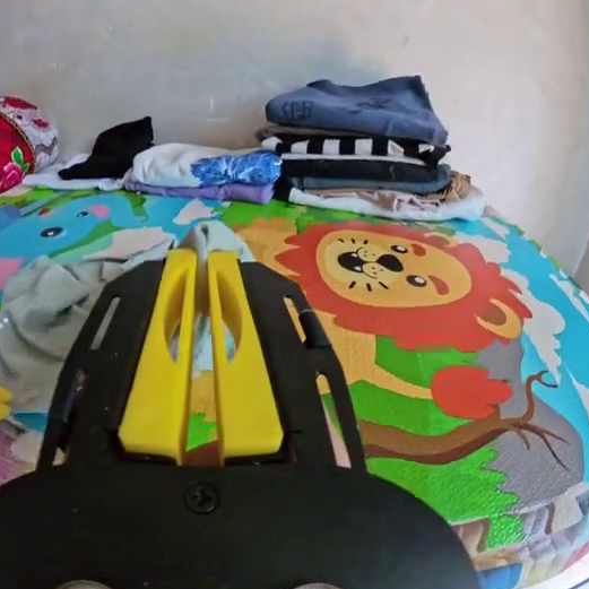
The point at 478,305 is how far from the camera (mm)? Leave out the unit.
452

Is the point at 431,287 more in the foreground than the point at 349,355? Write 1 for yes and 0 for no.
0

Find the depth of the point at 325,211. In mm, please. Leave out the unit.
719

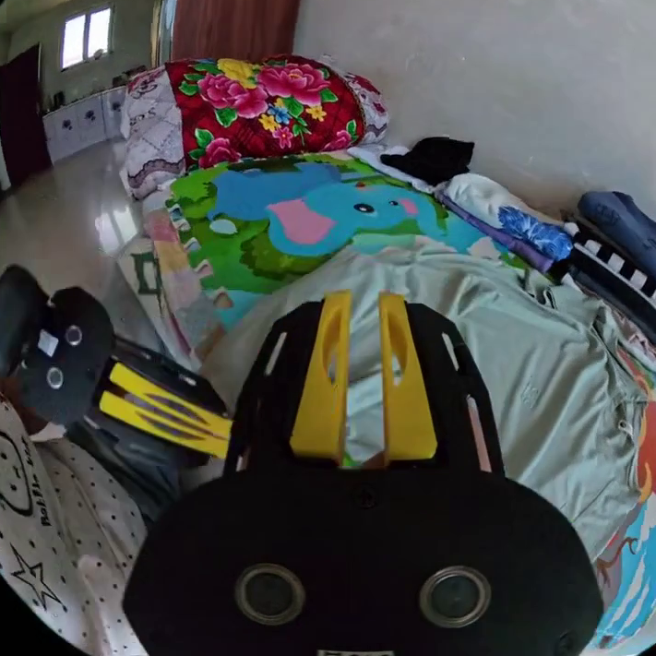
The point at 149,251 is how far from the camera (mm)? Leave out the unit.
421

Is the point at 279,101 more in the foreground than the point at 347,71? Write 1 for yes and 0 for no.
1

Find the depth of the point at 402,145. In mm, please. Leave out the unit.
953

